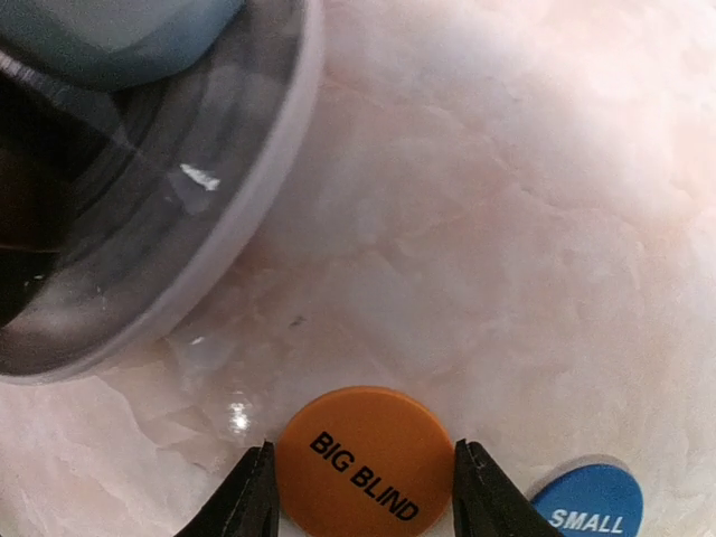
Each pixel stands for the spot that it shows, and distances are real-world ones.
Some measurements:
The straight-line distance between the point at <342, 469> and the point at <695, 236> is 5in.
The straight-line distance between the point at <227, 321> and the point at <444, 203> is 3in.
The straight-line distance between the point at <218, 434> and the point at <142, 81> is 4in.
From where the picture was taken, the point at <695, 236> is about 4in away.
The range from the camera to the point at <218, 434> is 4in.
